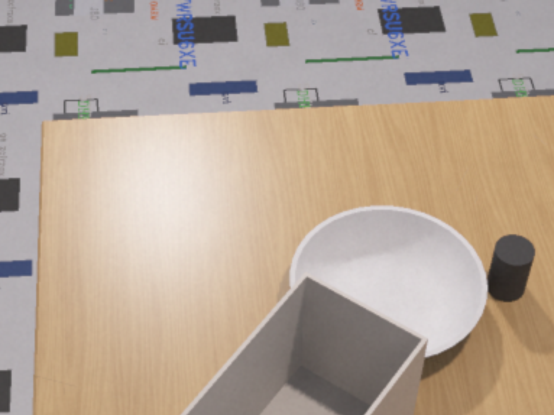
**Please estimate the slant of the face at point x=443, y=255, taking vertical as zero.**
46 deg

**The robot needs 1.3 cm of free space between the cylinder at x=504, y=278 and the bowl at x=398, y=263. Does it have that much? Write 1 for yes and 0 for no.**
0

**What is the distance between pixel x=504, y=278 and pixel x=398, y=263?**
6.6 cm

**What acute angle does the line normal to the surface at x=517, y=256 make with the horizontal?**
89 deg

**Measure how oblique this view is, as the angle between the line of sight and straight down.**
41 deg

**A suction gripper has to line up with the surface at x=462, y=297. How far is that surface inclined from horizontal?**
43 deg

